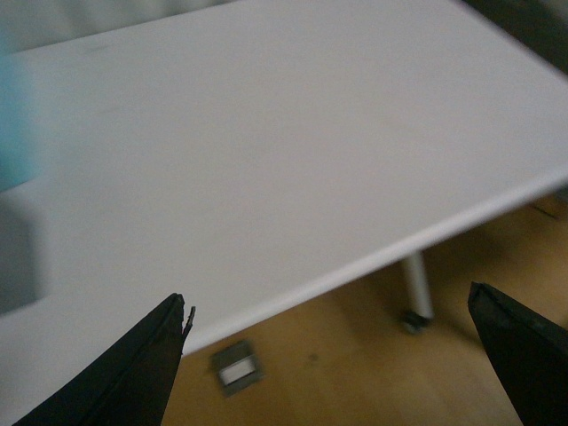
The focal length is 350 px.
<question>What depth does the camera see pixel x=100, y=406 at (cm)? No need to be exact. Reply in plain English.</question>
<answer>The distance from the camera to pixel x=100, y=406 is 6cm.</answer>
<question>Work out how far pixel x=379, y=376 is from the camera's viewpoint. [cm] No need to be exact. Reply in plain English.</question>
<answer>The estimated depth of pixel x=379, y=376 from the camera is 90cm.</answer>
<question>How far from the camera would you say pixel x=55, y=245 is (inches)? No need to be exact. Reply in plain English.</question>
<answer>In camera coordinates, pixel x=55, y=245 has a depth of 14in.</answer>
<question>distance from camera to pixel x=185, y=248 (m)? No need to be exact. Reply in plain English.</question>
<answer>Pixel x=185, y=248 sits 0.34m from the camera.</answer>
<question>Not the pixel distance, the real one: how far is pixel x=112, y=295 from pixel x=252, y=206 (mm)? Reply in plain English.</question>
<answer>A straight line from pixel x=112, y=295 to pixel x=252, y=206 would be 157mm long.</answer>
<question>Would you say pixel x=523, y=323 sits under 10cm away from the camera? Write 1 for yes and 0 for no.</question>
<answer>1</answer>
